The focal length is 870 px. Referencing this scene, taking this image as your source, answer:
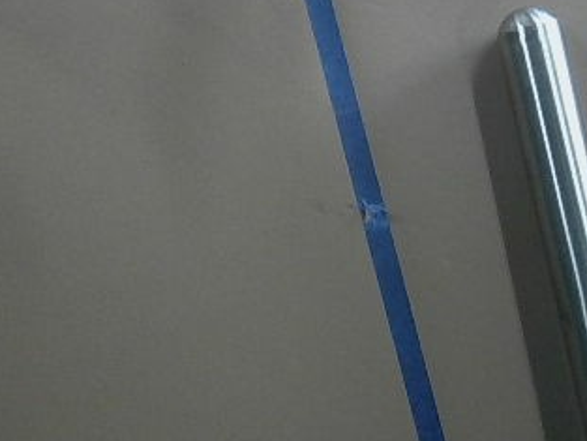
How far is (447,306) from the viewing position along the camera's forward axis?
337 mm

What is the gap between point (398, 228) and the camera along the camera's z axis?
1.102 feet

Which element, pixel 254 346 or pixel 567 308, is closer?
pixel 567 308

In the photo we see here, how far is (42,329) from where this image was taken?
35.2 cm

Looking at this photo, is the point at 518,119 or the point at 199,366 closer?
the point at 518,119

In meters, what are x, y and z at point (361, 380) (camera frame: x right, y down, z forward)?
(0.026, 0.061, 0.343)

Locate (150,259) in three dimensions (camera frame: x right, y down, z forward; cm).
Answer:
(-5.4, 1.5, 34.6)

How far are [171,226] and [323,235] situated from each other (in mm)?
58

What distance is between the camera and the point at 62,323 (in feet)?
1.153

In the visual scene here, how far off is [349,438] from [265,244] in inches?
3.21

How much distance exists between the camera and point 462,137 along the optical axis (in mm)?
330

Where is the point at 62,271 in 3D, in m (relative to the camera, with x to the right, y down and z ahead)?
(-0.087, 0.019, 0.349)

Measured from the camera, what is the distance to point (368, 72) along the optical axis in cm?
33.1

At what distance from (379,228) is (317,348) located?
0.052 meters

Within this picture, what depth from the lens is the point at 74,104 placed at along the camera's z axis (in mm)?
343

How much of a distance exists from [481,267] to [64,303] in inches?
6.29

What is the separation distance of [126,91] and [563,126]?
16.6cm

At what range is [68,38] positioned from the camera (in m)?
0.340

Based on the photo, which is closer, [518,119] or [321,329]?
[518,119]

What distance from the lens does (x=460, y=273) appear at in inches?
13.20

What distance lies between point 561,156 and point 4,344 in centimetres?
22.2
